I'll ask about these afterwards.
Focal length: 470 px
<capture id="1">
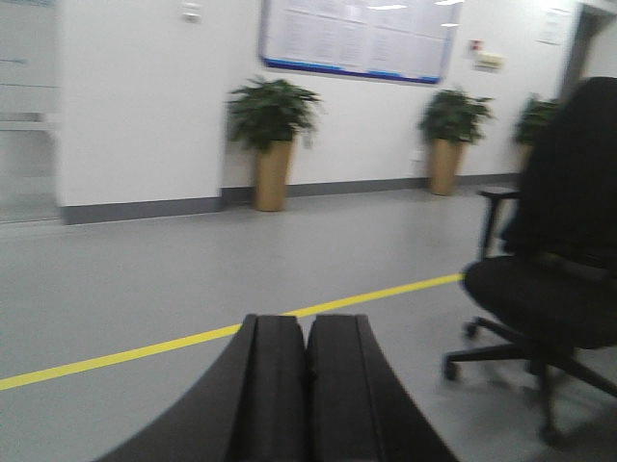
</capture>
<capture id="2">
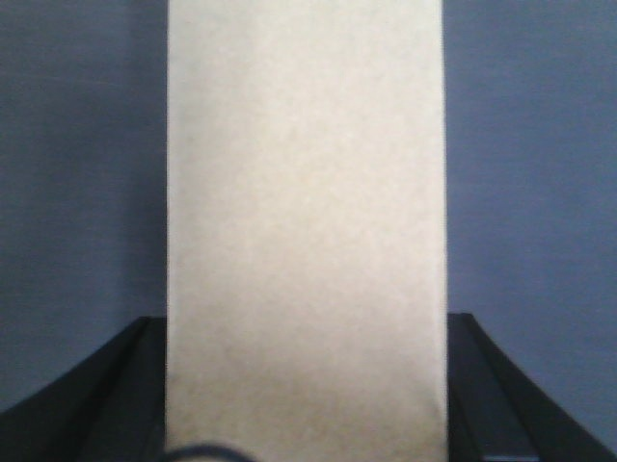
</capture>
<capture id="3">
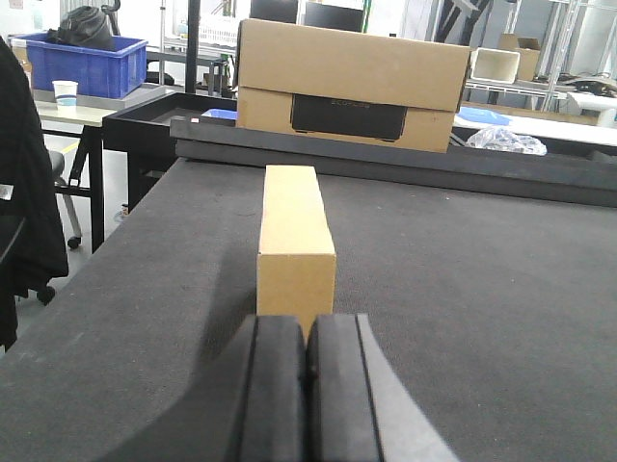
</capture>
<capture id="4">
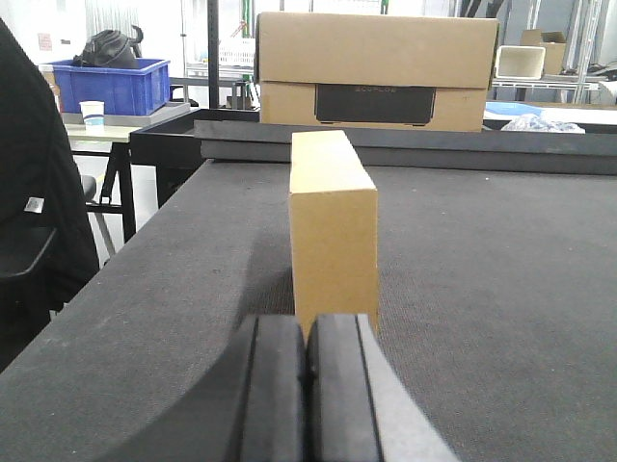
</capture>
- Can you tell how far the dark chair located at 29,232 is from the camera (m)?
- 0.92 m
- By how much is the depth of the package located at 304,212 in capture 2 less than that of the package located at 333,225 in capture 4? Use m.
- 0.21 m
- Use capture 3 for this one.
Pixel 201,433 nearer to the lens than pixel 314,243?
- yes
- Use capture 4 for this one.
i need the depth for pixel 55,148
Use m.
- 1.01 m
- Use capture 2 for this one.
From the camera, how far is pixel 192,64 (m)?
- 0.09 m
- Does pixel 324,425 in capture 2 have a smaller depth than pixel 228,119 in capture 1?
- yes
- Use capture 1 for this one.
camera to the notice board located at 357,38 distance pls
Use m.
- 3.47 m
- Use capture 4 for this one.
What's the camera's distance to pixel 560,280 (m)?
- 0.52 m
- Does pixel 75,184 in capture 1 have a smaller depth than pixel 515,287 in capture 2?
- no
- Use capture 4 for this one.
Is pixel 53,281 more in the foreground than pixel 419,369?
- no
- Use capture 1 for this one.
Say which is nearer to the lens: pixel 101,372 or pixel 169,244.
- pixel 101,372
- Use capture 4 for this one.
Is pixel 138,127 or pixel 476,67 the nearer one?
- pixel 476,67
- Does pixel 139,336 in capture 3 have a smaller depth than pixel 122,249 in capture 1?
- yes
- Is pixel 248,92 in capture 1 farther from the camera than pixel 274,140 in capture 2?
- yes
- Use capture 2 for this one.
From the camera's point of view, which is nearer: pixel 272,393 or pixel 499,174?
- pixel 272,393
